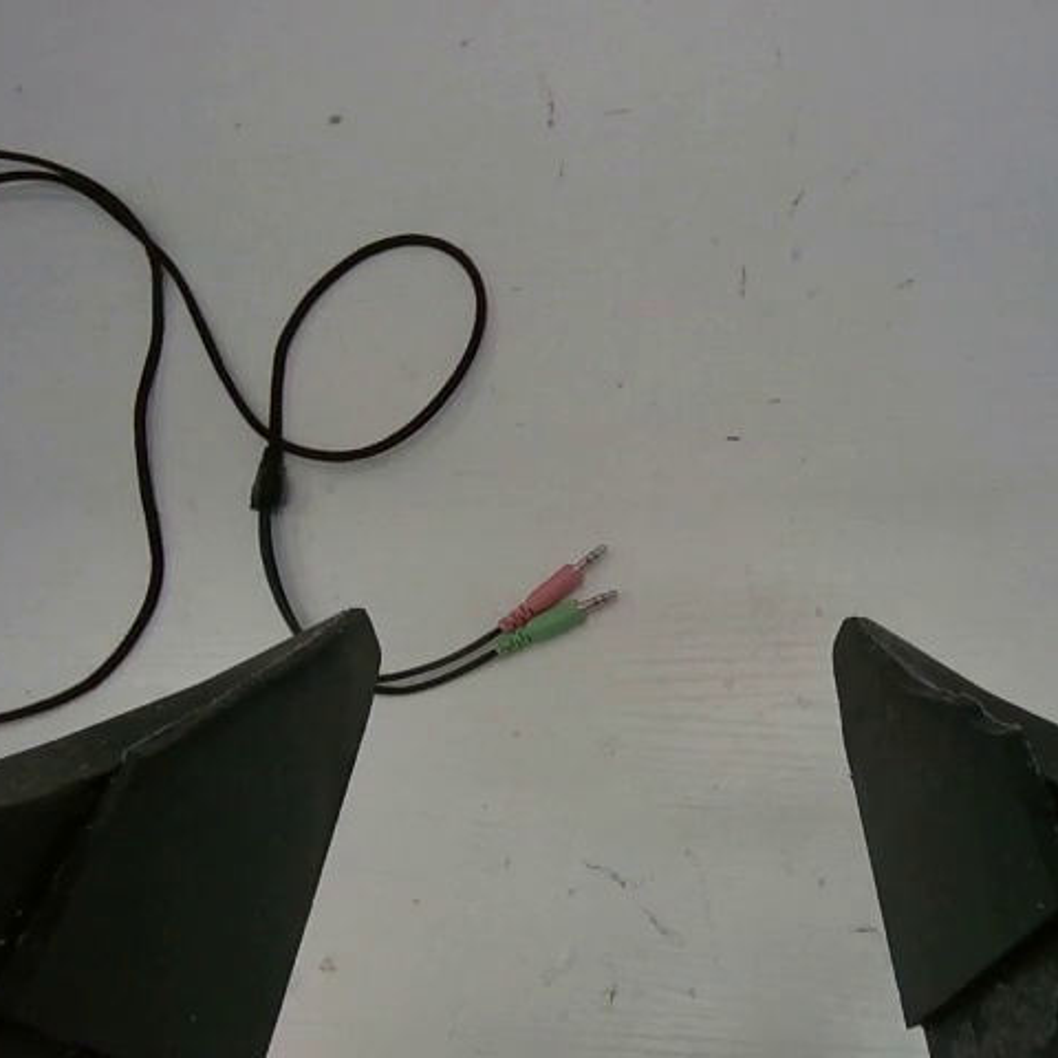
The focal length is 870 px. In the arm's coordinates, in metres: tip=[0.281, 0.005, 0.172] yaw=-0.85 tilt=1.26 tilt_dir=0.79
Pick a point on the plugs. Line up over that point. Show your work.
Plugs: pixel (556, 616)
Where the gripper would land: (712, 755)
Gap right in the picture ≈ -0.055 m
Gap up in the picture ≈ 0.050 m
Picture right, in the arm's axes = (cos(yaw), sin(yaw)) = (cos(-0.85), sin(-0.85)) = (0.660, -0.751)
Picture up, in the arm's axes = (-sin(yaw), cos(yaw)) = (0.751, 0.660)
Move = gap right · picture right + gap up · picture up = -0.055 · (0.660, -0.751) + 0.050 · (0.751, 0.660) = (0.001, 0.074) m
Target = tip + move = (0.281, 0.005) + (0.001, 0.074) = (0.282, 0.079) m
Length of the move = √(0.001² + 0.074²) = 0.074 m
Lined up already (within 0.02 m)? 0.074 ≥ 0.02, so no
